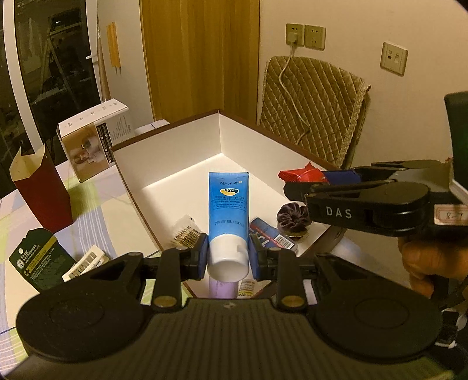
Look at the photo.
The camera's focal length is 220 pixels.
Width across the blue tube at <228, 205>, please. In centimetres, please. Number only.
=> 2.8
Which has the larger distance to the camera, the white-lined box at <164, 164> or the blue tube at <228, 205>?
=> white-lined box
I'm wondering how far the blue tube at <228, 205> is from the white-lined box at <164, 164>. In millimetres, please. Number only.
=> 300
